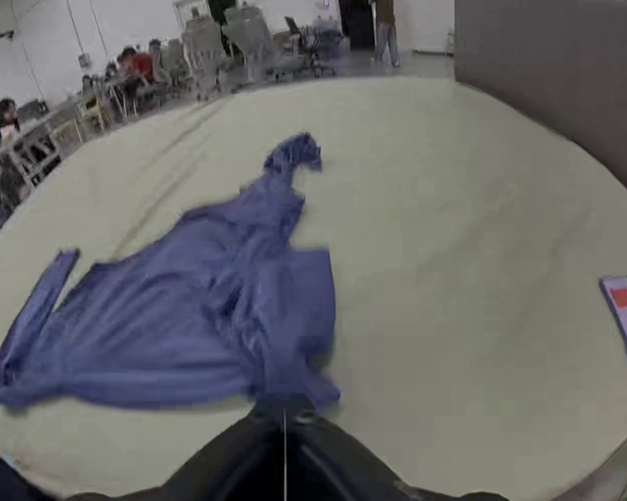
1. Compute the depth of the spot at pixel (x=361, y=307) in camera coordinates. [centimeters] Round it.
31 centimeters
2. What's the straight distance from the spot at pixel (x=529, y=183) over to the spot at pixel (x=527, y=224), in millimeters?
142 millimeters
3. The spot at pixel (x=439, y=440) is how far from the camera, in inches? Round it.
8 inches
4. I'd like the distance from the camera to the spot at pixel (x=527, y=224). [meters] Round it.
0.37 meters
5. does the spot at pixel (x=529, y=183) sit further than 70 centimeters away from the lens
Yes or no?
No
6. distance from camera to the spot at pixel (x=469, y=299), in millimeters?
296 millimeters
